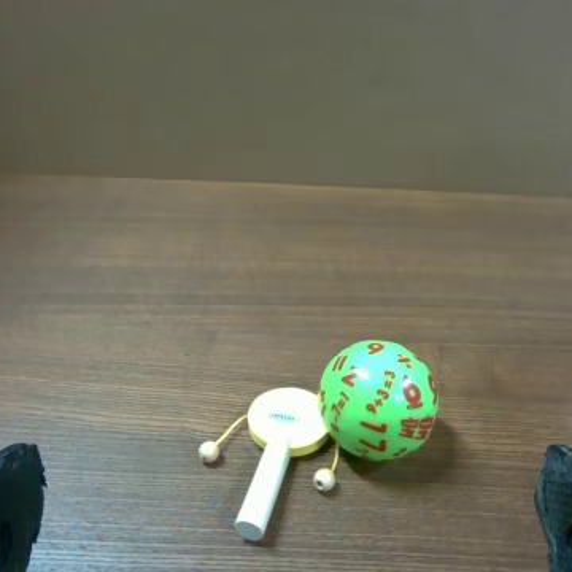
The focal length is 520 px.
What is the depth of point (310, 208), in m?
0.571
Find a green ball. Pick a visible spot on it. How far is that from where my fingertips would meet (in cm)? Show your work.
Where the fingertips would meet: at (287, 470), depth ≈ 9.5 cm
Green ball: at (378, 390), depth ≈ 26.2 cm
Forward = object depth − fingertip depth = 26.2 − 9.5 = 16.7 cm
Right of the fingertips ≈ 4.4 cm
Down from the fingertips ≈ 1.8 cm
Distance = √(forward² + right² + down²) = √(16.7² + 4.4² + 1.8²) = 17.4 cm
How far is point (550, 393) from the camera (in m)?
0.344
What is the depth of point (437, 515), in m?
0.269
